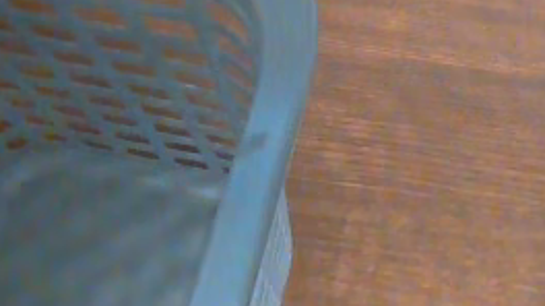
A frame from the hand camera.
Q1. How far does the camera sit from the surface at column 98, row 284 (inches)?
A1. 18.4

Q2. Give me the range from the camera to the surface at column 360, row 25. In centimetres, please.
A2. 53.8

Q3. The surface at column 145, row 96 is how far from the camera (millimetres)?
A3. 388

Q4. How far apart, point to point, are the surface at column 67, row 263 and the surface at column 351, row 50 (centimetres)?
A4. 26.5

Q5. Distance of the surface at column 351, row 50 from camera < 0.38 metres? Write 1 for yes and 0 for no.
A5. 0

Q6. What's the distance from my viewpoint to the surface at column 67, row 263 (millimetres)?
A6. 477

